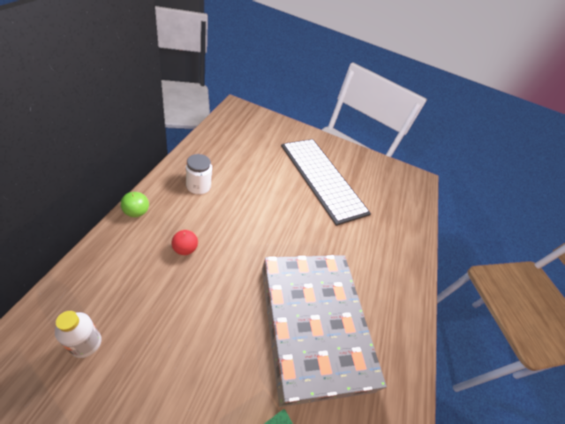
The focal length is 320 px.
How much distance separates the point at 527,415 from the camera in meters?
1.53

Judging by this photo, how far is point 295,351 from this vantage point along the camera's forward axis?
24.20 inches

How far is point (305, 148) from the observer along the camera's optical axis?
108.8cm

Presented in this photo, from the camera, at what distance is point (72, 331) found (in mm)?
518

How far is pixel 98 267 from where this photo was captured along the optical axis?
2.277 ft

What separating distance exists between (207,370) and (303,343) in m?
0.19

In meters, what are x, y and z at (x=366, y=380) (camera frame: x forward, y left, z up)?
(0.607, -0.161, -0.320)

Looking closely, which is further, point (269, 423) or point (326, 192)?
point (326, 192)

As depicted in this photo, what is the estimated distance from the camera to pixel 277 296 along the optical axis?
680mm

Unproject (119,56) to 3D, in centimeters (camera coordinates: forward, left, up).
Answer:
(103.9, 53.1, 50.8)

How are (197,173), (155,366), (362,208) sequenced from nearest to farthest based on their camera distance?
(155,366)
(197,173)
(362,208)

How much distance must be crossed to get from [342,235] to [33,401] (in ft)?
2.40

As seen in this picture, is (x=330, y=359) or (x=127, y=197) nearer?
(x=330, y=359)

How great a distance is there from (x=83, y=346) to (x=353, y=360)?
492 mm

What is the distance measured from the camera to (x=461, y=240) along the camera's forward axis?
86.52 inches

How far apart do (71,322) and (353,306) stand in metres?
0.53

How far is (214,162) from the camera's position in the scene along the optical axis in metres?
0.98
